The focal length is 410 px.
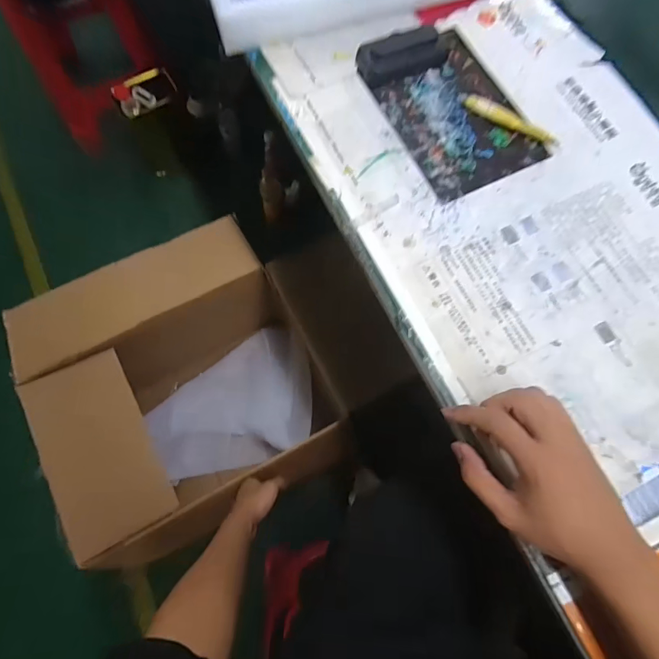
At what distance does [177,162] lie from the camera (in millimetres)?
1403

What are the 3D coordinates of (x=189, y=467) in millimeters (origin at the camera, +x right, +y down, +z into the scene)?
(-356, 350, 1034)

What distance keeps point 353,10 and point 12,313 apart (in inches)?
32.74

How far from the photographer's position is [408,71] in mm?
486

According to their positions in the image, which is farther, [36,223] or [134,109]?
[36,223]

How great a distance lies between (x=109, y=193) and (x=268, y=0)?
1117 millimetres

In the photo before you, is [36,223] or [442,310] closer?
[442,310]

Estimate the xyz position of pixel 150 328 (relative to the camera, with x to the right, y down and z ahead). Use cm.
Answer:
(-35.9, -0.2, 81.8)

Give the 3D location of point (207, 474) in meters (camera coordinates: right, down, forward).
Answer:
(-0.312, 0.371, 1.046)

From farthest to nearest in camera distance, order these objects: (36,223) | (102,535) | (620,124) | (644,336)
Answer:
(36,223), (102,535), (620,124), (644,336)

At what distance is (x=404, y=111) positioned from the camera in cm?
47.7

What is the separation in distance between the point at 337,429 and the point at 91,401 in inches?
17.53

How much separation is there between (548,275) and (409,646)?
408 millimetres

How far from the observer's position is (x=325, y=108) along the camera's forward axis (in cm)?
47.8

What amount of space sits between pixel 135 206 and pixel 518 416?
55.91 inches

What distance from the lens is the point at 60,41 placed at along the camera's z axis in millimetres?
1172

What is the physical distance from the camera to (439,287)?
0.418m

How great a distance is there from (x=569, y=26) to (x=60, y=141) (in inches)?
57.70

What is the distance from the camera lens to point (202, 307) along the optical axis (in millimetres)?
859

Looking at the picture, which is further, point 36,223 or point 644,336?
point 36,223

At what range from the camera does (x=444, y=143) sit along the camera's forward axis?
0.466m

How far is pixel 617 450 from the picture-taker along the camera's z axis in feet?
1.222

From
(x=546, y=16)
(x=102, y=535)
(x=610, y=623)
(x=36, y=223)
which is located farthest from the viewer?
(x=36, y=223)
